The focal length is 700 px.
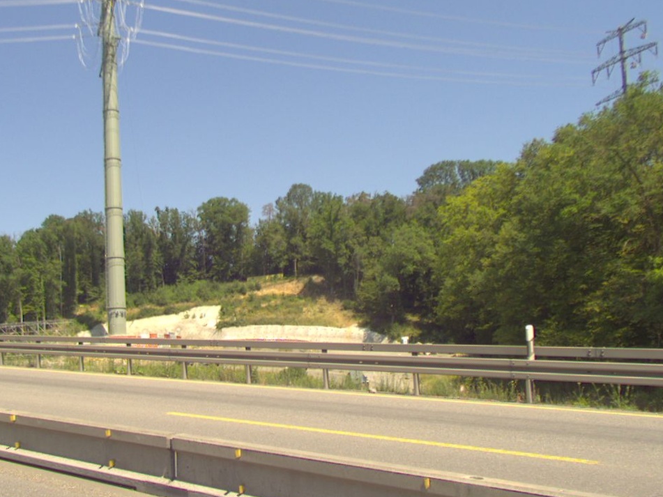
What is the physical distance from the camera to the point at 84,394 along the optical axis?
42.0 feet

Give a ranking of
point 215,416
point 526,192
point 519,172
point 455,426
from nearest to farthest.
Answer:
point 455,426
point 215,416
point 526,192
point 519,172

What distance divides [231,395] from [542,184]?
2370 inches

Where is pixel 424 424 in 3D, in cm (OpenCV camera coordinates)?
(120, 228, 937)

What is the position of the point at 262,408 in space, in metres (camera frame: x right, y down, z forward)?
(-1.12, 2.50, 11.02)

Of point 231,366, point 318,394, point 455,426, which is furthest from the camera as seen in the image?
point 231,366

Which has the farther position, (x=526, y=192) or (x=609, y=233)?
(x=526, y=192)

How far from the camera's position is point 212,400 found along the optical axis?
1194cm

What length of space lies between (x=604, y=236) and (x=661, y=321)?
8.11 metres

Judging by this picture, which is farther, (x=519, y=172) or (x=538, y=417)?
(x=519, y=172)

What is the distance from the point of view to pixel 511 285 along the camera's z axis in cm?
6765

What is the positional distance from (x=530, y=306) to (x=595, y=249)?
855cm

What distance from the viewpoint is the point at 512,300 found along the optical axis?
68.1 m

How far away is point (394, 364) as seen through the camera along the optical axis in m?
13.1

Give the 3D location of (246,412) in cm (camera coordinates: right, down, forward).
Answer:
(-132, 246, 1052)

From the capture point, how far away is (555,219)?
62.0m

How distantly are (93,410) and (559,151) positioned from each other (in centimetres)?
5314

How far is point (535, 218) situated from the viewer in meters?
64.2

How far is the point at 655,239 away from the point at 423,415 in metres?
48.6

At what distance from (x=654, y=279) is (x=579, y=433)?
151 ft

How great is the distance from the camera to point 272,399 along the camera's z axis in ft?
39.5

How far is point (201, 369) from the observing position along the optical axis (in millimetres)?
17255

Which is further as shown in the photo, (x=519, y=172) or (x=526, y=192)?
(x=519, y=172)
